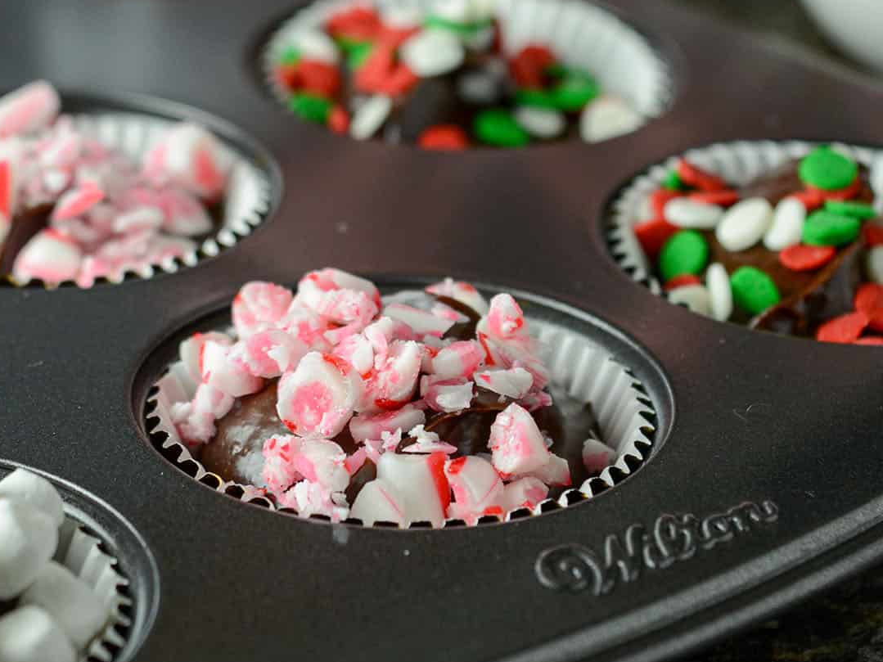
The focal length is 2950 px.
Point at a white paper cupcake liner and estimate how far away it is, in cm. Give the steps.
Location: (565, 371)
Opposite edges: (150, 438), (649, 407)
Span in pixels = sqrt((649 - 150)^2 + (438 - 407)^2) = 500 px
Physical span ≈ 5.8 cm
Distance from the camera = focal length * physical span / span in pixels = 2950 * 5.8 / 500 = 34.2 cm
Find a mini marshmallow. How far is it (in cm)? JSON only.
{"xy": [11, 547], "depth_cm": 29.1}
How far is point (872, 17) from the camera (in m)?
0.446
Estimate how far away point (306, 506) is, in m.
0.315
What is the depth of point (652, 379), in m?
0.340
